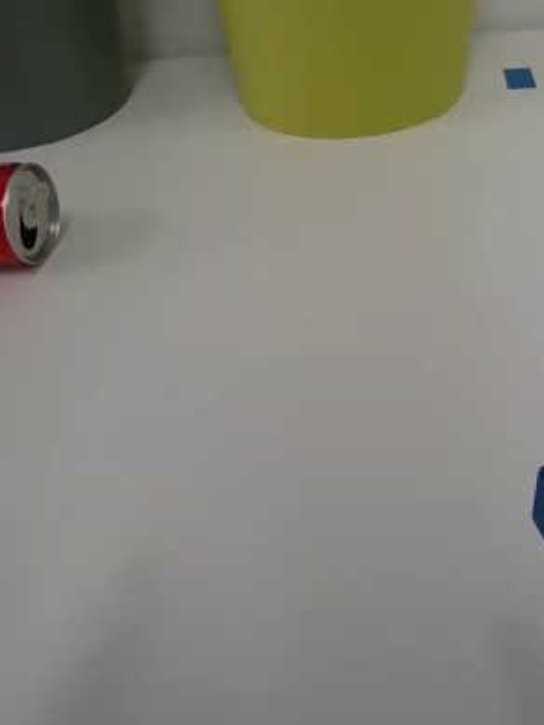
- the camera and the spot at (418,280) less than 160 mm apart?
- no
- The spot at (86,712) vs the spot at (421,112), which is nearer the lens?
- the spot at (86,712)
- Range to the spot at (319,410)?
- 283 mm
- Which is closer to the camera if you compare the spot at (317,651) and the spot at (230,306)?
- the spot at (317,651)
- The spot at (477,256): more than 500 mm from the lens or not?
- no
